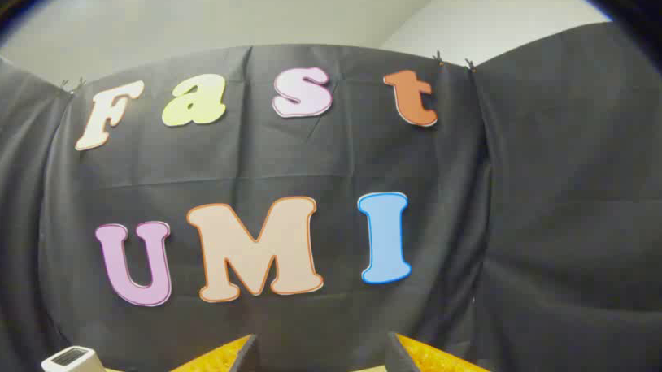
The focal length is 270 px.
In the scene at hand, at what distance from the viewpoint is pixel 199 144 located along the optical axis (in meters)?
0.743

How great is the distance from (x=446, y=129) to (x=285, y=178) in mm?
653

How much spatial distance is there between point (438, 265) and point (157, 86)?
124.2cm

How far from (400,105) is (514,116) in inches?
17.89

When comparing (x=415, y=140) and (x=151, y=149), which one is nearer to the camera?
(x=151, y=149)

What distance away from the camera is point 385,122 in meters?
0.896

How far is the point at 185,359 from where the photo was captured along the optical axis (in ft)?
1.854

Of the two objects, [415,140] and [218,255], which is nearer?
[218,255]

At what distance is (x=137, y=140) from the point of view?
0.704m

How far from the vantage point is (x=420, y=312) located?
76.3cm

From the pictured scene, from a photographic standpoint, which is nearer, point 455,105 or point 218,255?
point 218,255

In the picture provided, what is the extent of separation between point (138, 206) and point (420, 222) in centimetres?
90.0

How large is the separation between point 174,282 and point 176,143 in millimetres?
485

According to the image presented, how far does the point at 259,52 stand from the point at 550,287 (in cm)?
136.6

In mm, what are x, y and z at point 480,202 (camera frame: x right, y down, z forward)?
(570, 49, 909)

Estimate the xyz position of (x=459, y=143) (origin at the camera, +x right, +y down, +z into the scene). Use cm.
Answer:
(49.3, -21.0, 94.9)

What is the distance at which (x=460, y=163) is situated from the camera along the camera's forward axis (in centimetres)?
91.9

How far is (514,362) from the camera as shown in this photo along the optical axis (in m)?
0.560

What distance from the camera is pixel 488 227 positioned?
0.887 metres

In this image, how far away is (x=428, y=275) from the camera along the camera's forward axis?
31.26 inches

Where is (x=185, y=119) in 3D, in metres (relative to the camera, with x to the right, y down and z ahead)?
(-0.466, -0.270, 0.757)
